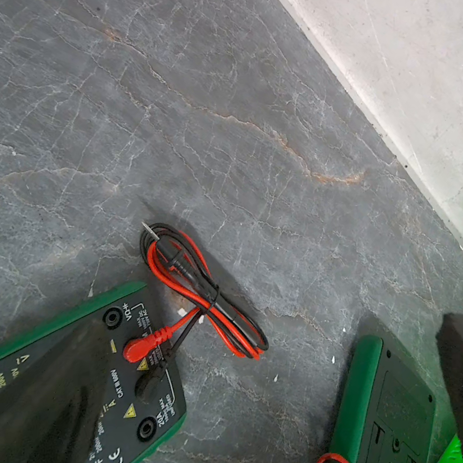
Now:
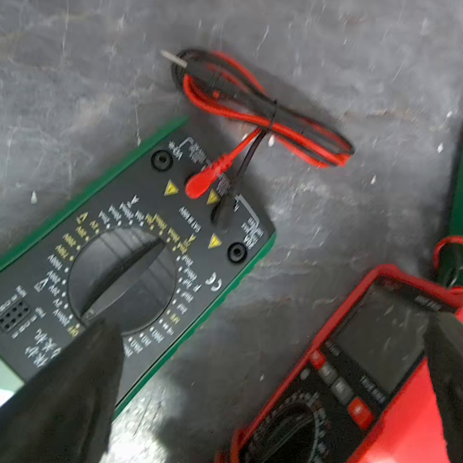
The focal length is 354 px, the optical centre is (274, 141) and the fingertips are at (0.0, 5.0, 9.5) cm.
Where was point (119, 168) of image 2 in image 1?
[73, 316]
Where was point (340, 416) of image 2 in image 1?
out of view
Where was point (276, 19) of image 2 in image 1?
[232, 217]
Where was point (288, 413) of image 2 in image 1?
out of view
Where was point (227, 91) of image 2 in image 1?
[182, 267]
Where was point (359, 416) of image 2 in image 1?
out of view
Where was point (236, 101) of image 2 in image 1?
[187, 279]
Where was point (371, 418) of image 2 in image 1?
out of view
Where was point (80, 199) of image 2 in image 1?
[27, 339]
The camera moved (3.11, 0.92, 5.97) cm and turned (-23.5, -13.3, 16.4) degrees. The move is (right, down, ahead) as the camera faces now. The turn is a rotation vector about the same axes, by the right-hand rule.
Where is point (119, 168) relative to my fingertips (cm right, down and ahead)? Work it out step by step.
Match in image 1: (73, 316)
Lens distortion: small
With the camera's turn undone = (73, 316) rotated by (23.5, 13.3, -16.4) degrees = (214, 181)
Parallax in x = 214 - 119 = 95 px
Pixels from centre = 214 - 274 = -60 px
Depth = (focal length * move right - pixels from centre * move ahead) / parallax = (354 * 3.11 - (-60) * 5.97) / 95 = (1100.94 - (-358.2)) / 95 = 1459.14 / 95 = 15.4 cm
Right of the camera = (x - centre x) * depth / focal length = (119 - 274) * 15.4 / 354 = -6.7 cm
Down from the camera = (y - centre y) * depth / focal length = (168 - 141) * 15.4 / 354 = 1.2 cm
Offset = (right, down, depth) - fingertips = (-6.7, 1.2, 15.4) - (0.0, 5.0, 9.5) = (-6.7, -3.8, 5.9) cm
Is that point where the fingertips would close? no
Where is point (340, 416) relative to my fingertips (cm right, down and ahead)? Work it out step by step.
Match in image 1: out of view, so can't triangulate
Depth by eye: about 15.3 cm
Right of the camera: about 2.9 cm
Down from the camera: about 11.2 cm
Offset = (right, down, depth) - fingertips = (2.9, 11.2, 15.3) - (0.0, 5.0, 9.5) = (2.9, 6.2, 5.8) cm
Is that point where the fingertips would close? no
